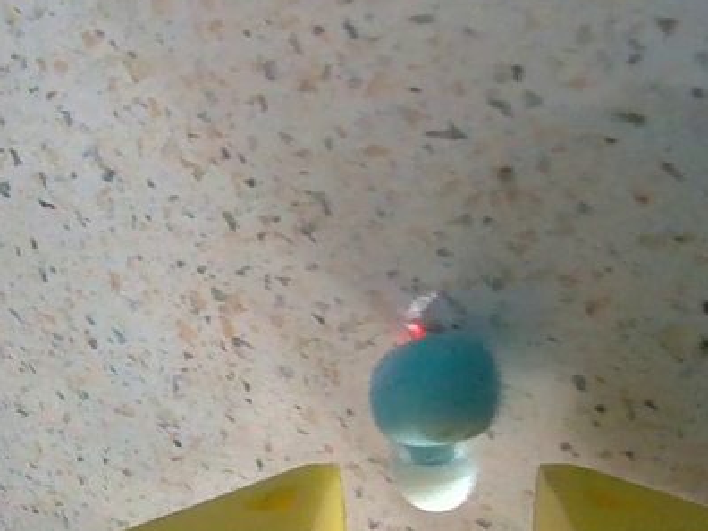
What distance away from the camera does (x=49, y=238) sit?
0.142 m

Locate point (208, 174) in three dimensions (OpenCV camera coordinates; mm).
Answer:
(-22, -14, 111)

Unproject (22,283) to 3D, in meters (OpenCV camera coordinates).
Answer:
(-0.069, 0.004, 0.155)

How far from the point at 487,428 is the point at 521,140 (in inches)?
1.64

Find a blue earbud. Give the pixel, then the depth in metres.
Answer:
(435, 390), 0.092 metres

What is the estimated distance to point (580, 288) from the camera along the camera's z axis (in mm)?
86

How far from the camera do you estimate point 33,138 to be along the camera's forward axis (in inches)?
5.13

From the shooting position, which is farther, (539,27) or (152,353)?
(152,353)

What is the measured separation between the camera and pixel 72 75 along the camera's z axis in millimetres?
117

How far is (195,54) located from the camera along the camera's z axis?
102mm

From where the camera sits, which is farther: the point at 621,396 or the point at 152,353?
the point at 152,353

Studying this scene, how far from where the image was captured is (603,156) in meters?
0.077

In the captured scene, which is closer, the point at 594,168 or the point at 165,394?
the point at 594,168

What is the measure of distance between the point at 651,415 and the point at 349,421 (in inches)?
1.99

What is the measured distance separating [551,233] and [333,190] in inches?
1.25

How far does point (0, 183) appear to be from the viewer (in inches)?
5.58

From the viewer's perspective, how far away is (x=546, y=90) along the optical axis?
0.077m
